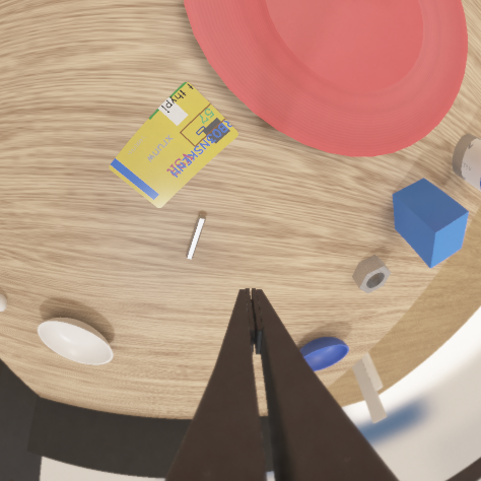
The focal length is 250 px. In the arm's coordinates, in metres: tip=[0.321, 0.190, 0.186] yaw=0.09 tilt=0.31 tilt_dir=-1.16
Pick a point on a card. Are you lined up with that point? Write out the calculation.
Card: at (173, 145)
Where the gripper would land: (230, 208)
Offset right in the image ≈ -0.041 m
Offset up in the image ≈ 0.055 m
Image right, in the arm's axes = (cos(yaw), sin(yaw)) = (cos(0.09), sin(0.09)) = (0.996, 0.090)
Image up, in the arm's axes = (-sin(yaw), cos(yaw)) = (-0.090, 0.996)
Move = offset right * image right + offset up * image up = -0.041 * (0.996, 0.090) + 0.055 * (-0.090, 0.996) = (-0.046, 0.051) m
Target = tip + move = (0.321, 0.190) + (-0.046, 0.051) = (0.275, 0.241) m
Length of the move = sqrt((-0.046)^2 + 0.051^2) = 0.069 m
Lined up (within 0.02 m)? 0.069 >= 0.02, so no
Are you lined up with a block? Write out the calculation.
Block: at (429, 221)
Where the gripper would land: (230, 208)
Offset right in the image ≈ 0.163 m
Offset up in the image ≈ 0.015 m (as if seen from straight overhead; perspective puts the point's pixel below the landing spot)
Image right, in the arm's axes = (cos(yaw), sin(yaw)) = (cos(0.09), sin(0.09)) = (0.996, 0.090)
Image up, in the arm's axes = (-sin(yaw), cos(yaw)) = (-0.090, 0.996)
Move = offset right * image right + offset up * image up = 0.163 * (0.996, 0.090) + 0.015 * (-0.090, 0.996) = (0.161, 0.030) m
Target = tip + move = (0.321, 0.190) + (0.161, 0.030) = (0.482, 0.220) m
Length of the move = sqrt(0.161^2 + 0.030^2) = 0.164 m
Lined up (within 0.02 m)? 0.164 >= 0.02, so no
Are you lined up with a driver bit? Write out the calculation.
Driver bit: at (195, 236)
Where the gripper would land: (230, 208)
Offset right in the image ≈ -0.030 m
Offset up in the image ≈ -0.022 m
Image right, in the arm's axes = (cos(yaw), sin(yaw)) = (cos(0.09), sin(0.09)) = (0.996, 0.090)
Image up, in the arm's axes = (-sin(yaw), cos(yaw)) = (-0.090, 0.996)
Move = offset right * image right + offset up * image up = -0.030 * (0.996, 0.090) + (-0.022) * (-0.090, 0.996) = (-0.028, -0.025) m
Target = tip + move = (0.321, 0.190) + (-0.028, -0.025) = (0.293, 0.165) m
Length of the move = sqrt((-0.028)^2 + (-0.025)^2) = 0.038 m
Lined up (within 0.02 m)? 0.038 >= 0.02, so no
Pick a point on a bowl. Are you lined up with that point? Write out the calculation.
Bowl: at (75, 340)
Where the gripper would land: (230, 208)
Offset right in the image ≈ -0.226 m
Offset up in the image ≈ -0.191 m
Image right, in the arm's axes = (cos(yaw), sin(yaw)) = (cos(0.09), sin(0.09)) = (0.996, 0.090)
Image up, in the arm's axes = (-sin(yaw), cos(yaw)) = (-0.090, 0.996)
Move = offset right * image right + offset up * image up = -0.226 * (0.996, 0.090) + (-0.191) * (-0.090, 0.996) = (-0.208, -0.211) m
Target = tip + move = (0.321, 0.190) + (-0.208, -0.211) = (0.113, -0.021) m
Length of the move = sqrt((-0.208)^2 + (-0.211)^2) = 0.296 m
Lined up (within 0.02 m)? 0.296 >= 0.02, so no
